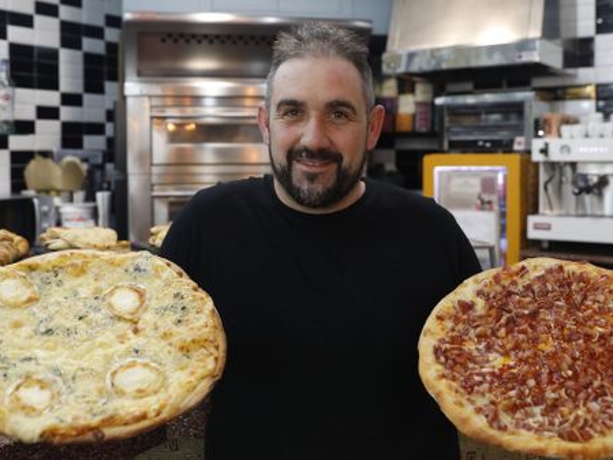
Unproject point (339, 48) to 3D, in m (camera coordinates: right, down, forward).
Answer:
(0.07, -0.40, 1.72)

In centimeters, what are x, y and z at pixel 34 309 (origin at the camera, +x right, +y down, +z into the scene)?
(-52, 15, 152)

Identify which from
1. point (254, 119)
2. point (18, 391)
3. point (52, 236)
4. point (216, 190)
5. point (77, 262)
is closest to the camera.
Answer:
point (18, 391)

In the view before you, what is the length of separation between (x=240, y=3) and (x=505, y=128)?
2019 millimetres

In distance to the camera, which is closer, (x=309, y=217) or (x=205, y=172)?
(x=309, y=217)

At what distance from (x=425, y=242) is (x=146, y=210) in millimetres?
3456

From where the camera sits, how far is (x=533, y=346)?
152 cm

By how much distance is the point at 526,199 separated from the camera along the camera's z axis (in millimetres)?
5054

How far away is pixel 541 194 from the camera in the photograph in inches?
188

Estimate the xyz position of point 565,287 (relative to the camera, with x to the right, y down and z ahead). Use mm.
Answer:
(539, 119, 1623)

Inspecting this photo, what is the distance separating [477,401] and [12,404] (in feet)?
2.62

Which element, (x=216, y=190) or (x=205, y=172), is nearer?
(x=216, y=190)

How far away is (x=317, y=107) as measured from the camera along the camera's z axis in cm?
166

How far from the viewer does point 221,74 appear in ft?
17.3

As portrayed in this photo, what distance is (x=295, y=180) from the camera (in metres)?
1.71

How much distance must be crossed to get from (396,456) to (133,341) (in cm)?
64

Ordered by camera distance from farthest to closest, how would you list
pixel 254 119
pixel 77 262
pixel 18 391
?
pixel 254 119, pixel 77 262, pixel 18 391

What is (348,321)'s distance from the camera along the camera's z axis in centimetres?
173

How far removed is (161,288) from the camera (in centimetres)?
156

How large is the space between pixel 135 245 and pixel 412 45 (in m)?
3.06

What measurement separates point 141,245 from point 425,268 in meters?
1.50

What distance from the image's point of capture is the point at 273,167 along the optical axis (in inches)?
68.7

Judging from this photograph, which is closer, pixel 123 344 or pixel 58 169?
pixel 123 344
